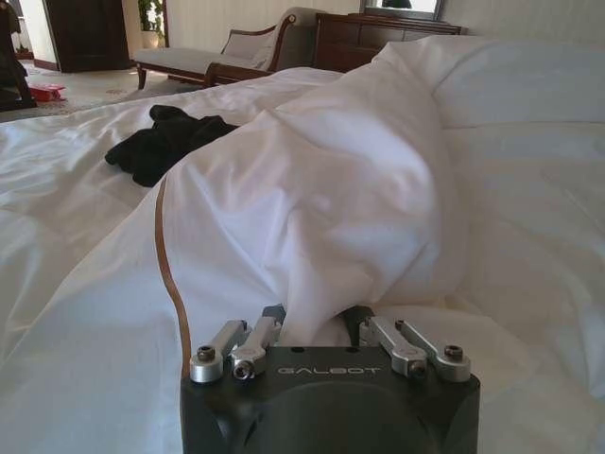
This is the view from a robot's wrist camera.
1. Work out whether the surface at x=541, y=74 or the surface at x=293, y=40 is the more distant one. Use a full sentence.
When the surface at x=541, y=74 and the surface at x=293, y=40 are compared by camera distance, the farther is the surface at x=293, y=40.
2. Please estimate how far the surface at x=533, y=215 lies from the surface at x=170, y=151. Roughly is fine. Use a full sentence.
In the real scene, the surface at x=533, y=215 and the surface at x=170, y=151 are separated by 0.51 m, point to point.
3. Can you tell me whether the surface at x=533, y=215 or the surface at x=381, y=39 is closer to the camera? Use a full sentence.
Of the surface at x=533, y=215 and the surface at x=381, y=39, the shallower in depth is the surface at x=533, y=215.
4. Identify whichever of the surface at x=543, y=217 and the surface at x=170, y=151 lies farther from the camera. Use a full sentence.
Ranking the surface at x=543, y=217 and the surface at x=170, y=151 by depth, the farther comes out as the surface at x=170, y=151.
